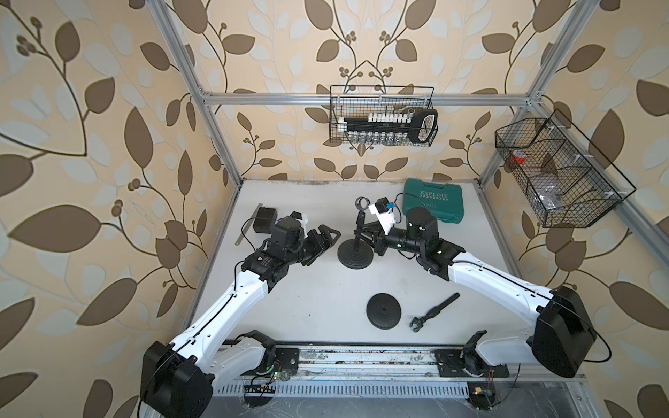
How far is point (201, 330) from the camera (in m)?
0.431
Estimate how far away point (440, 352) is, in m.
0.765
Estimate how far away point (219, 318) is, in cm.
45.3
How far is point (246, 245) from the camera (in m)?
0.651
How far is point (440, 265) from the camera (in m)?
0.576
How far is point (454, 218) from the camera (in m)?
1.045
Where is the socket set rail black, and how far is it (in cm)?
(376, 128), 86.0 cm
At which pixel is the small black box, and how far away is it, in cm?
(264, 215), 106.1 cm
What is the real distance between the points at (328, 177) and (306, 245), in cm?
62.4
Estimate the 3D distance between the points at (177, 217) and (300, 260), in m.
0.477
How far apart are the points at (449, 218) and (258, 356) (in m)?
0.833
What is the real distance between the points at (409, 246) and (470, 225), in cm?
56.6
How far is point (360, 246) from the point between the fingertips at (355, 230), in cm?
7.1
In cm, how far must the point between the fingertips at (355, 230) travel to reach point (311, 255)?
14.9
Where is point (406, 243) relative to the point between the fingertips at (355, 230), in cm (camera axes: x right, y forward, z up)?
12.7, -8.3, -2.6
